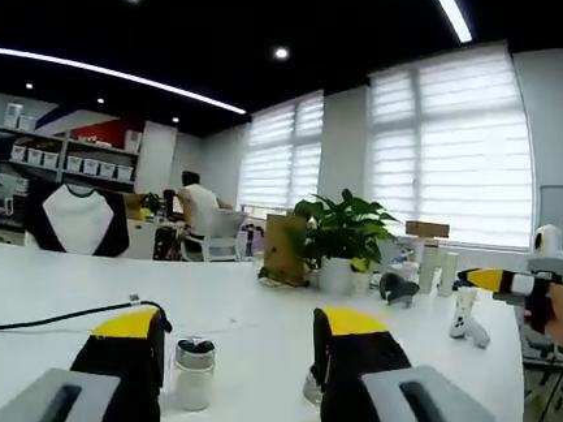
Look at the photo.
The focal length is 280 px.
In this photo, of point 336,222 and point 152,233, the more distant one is point 152,233.
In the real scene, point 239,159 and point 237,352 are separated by 14.2 ft, point to point.
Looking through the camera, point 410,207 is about 7.7 ft away.
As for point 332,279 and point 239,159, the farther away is point 239,159.
